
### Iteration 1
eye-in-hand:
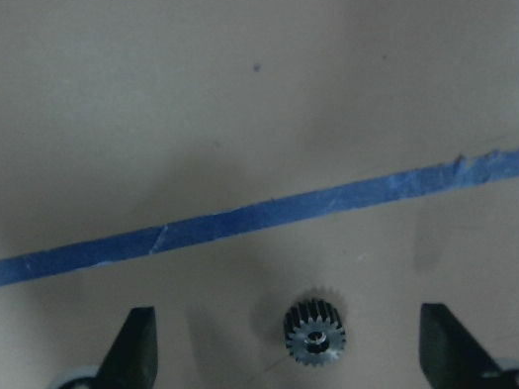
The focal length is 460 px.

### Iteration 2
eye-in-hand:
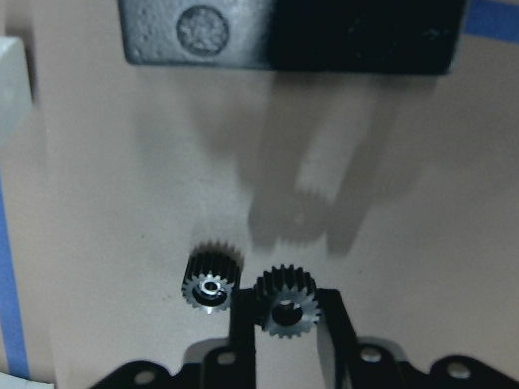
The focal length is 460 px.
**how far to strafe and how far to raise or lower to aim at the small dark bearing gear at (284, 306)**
0.001 m to the left, 0.007 m up

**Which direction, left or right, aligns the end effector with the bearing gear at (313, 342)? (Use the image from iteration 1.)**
right

